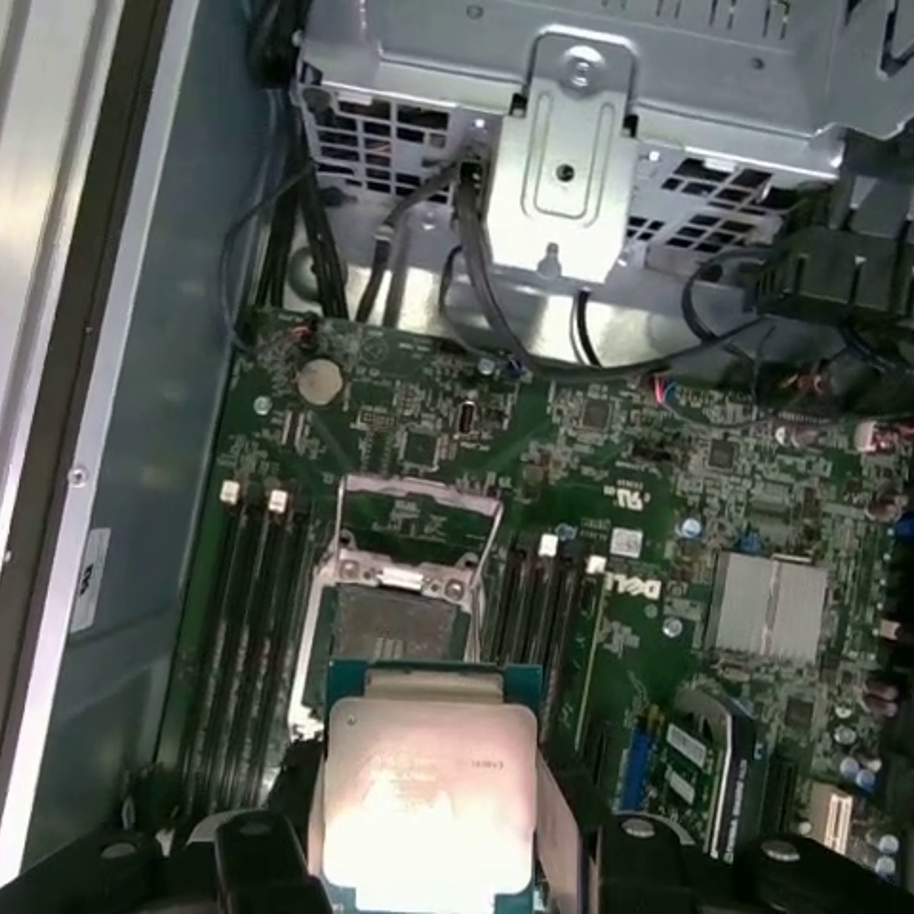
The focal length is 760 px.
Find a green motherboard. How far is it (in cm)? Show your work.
Location: (684, 566)
Edges: (193, 561), (873, 613)
Size in pixels = √((873 - 193)² + (613 - 561)²) = 682 px
Physical size ≈ 29.9 cm
Distance from the camera = focal length × physical size / size in pixels = 760 × 29.9 / 682 = 33.3 cm
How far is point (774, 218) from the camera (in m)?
0.30
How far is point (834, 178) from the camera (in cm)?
26.2
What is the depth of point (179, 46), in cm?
19.0
